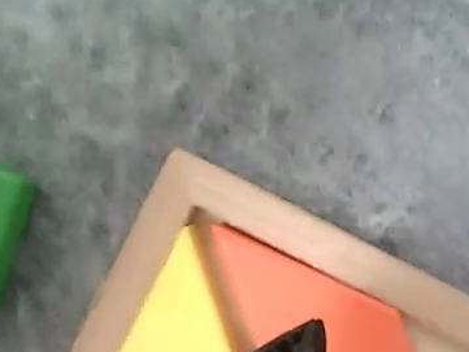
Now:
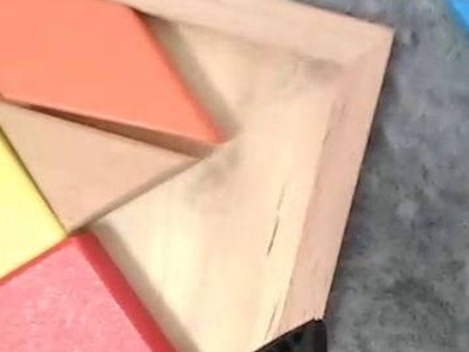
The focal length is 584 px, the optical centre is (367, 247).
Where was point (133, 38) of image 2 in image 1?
[390, 347]
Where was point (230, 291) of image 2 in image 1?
out of view
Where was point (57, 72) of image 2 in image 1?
out of view
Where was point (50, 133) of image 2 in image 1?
out of view
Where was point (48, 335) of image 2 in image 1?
out of view
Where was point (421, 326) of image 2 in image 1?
out of view
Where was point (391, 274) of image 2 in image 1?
out of view
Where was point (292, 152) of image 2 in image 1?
out of view
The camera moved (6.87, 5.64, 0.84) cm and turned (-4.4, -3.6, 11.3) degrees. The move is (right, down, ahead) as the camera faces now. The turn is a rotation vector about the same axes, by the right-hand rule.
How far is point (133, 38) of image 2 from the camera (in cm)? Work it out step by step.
Match in image 1: (390, 347)
Lens distortion: small
Without the rotation = (390, 347) rotated by (4.4, 3.6, -11.3) degrees = (441, 292)
Shift in x = 441 - 133 = 308 px
Pixels from centre = 441 - 367 = 74 px
Depth = (focal length × move right - pixels from centre × move ahead) / shift = (584 × 6.87 - 74 × 0.84) / 308 = (4012.08 - 62.16) / 308 = 3949.92 / 308 = 12.8 cm
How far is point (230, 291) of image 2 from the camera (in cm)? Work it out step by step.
Match in image 1: out of view, so can't triangulate
Depth by eye ≈ 14.8 cm
